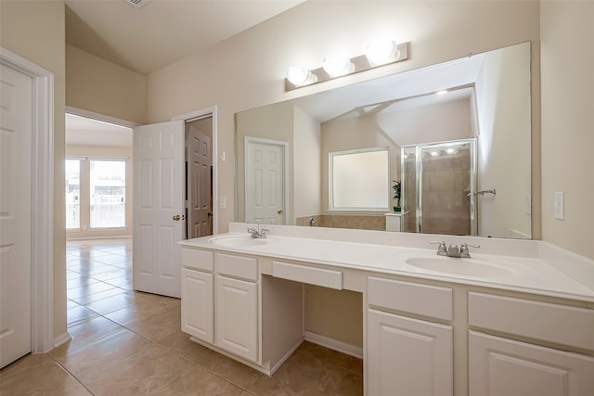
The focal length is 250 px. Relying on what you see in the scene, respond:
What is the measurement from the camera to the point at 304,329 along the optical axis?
78.5 inches

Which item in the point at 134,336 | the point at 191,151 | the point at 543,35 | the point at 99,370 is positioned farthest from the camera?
the point at 191,151

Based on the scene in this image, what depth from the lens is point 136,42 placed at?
2475 mm

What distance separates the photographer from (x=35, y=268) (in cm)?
178

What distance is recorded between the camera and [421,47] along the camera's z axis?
60.6 inches

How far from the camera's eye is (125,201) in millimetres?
6965

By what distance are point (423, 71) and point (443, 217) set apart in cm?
89

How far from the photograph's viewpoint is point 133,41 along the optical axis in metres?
2.46

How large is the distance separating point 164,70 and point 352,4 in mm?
2273

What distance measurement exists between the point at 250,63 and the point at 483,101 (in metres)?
1.83

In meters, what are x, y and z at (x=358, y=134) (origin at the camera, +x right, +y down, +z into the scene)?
(0.43, -0.44, 1.75)

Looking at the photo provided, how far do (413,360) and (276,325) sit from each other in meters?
0.87

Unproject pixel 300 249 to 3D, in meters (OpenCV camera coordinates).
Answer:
(0.02, 0.33, 1.60)

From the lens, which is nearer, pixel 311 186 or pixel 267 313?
pixel 267 313

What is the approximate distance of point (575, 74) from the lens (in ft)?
3.17

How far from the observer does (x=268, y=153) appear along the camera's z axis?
2.17 metres

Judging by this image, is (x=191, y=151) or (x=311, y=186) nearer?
(x=311, y=186)

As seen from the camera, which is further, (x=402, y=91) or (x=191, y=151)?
(x=191, y=151)

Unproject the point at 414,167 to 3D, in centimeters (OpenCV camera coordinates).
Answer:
(74, -19, 157)

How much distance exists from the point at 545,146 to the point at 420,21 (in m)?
1.00

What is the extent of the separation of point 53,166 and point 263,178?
5.09 ft

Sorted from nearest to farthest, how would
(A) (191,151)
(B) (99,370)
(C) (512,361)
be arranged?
(C) (512,361) → (B) (99,370) → (A) (191,151)

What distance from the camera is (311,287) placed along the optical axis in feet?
6.49
